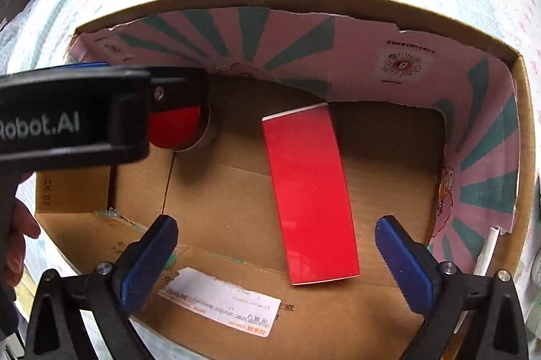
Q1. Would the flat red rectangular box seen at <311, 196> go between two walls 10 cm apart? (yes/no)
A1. yes

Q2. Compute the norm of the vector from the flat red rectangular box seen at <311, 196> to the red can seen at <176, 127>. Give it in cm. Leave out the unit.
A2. 9.4

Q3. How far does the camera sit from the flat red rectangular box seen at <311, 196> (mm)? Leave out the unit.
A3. 126

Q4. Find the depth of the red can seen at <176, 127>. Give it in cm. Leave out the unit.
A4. 14.0

